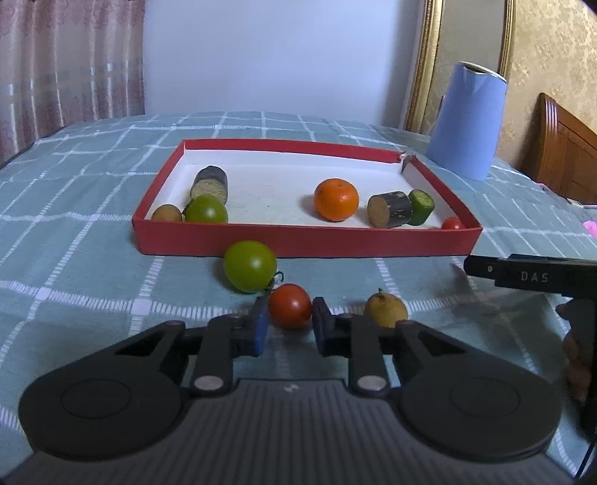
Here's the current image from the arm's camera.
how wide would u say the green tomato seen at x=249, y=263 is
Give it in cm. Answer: around 3.4 cm
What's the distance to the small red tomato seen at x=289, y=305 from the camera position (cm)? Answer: around 14.4 cm
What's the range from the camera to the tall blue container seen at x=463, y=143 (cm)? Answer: around 43.7 cm
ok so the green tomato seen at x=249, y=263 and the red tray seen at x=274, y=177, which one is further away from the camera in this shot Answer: the red tray
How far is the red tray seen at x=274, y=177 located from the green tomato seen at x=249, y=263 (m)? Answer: around 0.177 m
